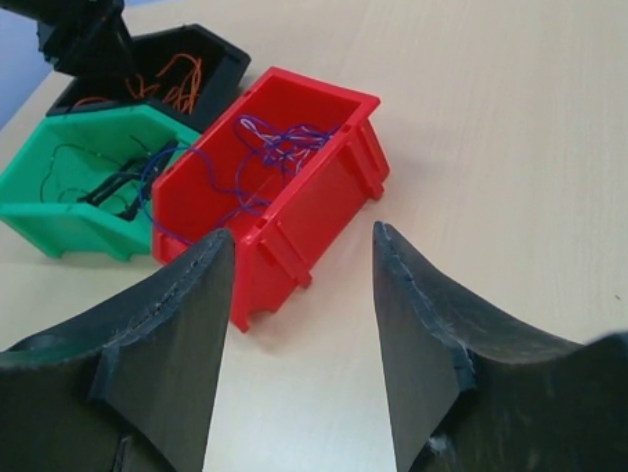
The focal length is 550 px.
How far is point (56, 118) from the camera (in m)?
0.536
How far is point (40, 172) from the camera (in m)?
0.533
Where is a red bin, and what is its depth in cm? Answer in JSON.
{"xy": [310, 205], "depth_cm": 38.1}
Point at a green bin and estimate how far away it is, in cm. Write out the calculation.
Location: (71, 154)
Opposite edges: (48, 255), (127, 106)
Apparent span = √((127 - 48)² + (255 - 106)²) = 169 px
Physical span ≈ 16.0 cm
Depth = focal length · physical span / apparent span = 550 · 16.0 / 169 = 52.1 cm
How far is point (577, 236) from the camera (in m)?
0.349
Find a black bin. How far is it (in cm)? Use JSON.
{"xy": [169, 85], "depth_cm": 61.8}
